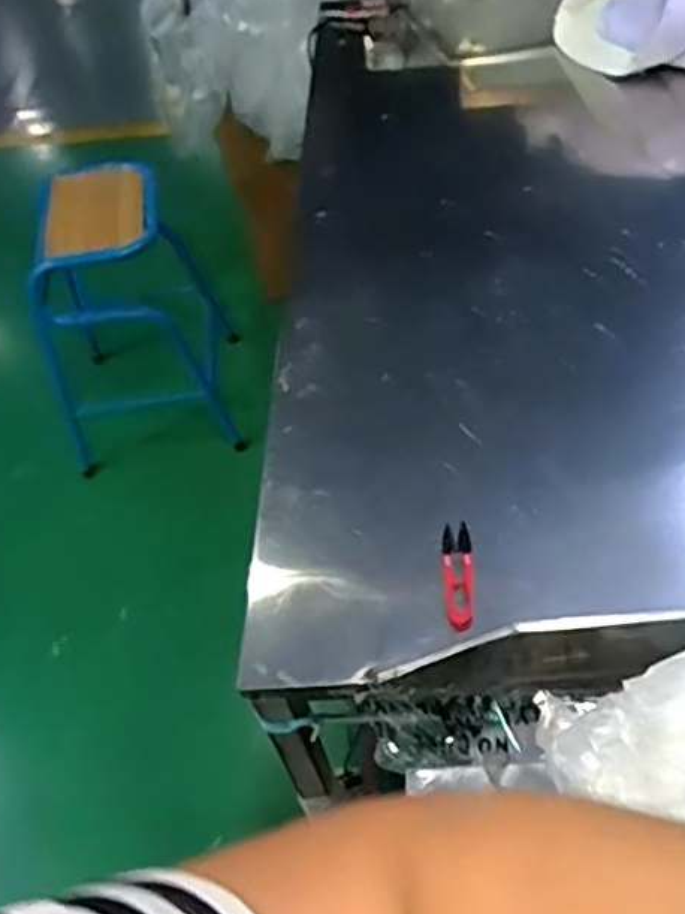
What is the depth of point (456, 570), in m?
0.69
